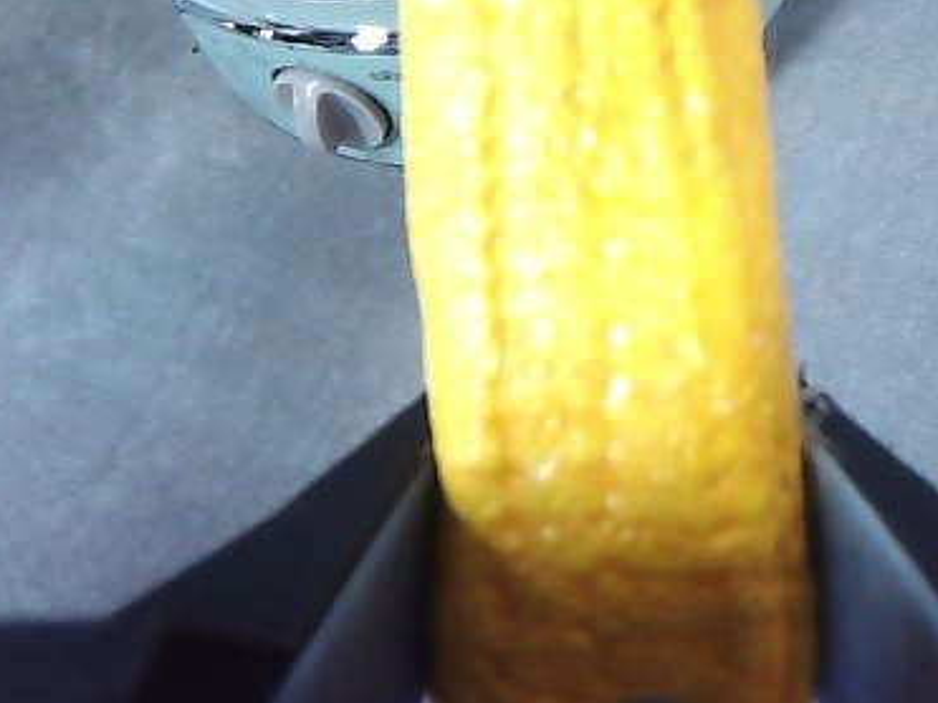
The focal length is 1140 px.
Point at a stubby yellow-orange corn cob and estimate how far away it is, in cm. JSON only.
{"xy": [585, 102], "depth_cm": 10.1}
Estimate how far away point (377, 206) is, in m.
0.447
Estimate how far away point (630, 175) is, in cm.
10.0
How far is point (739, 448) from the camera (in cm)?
10.0
